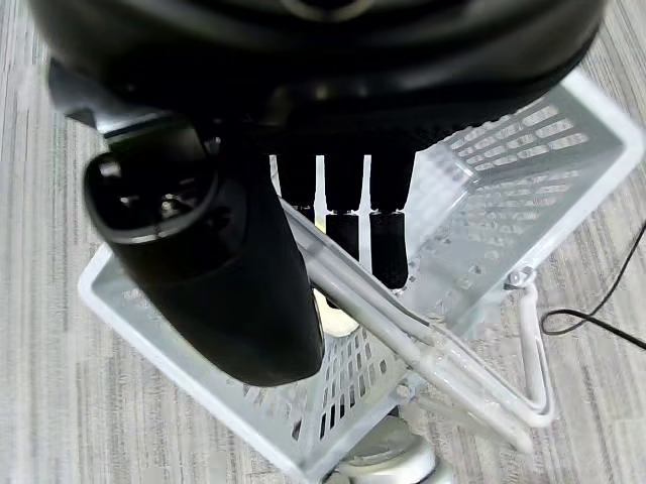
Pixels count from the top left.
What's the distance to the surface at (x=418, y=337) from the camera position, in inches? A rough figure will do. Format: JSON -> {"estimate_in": 5}
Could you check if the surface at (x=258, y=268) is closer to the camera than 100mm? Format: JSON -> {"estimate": true}
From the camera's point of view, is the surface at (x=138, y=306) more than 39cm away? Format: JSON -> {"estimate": false}
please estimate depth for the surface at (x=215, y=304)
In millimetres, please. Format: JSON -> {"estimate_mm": 66}
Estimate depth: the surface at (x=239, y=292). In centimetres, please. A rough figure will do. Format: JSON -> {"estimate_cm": 7}
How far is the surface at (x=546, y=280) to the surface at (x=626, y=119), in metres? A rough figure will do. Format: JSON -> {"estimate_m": 0.46}
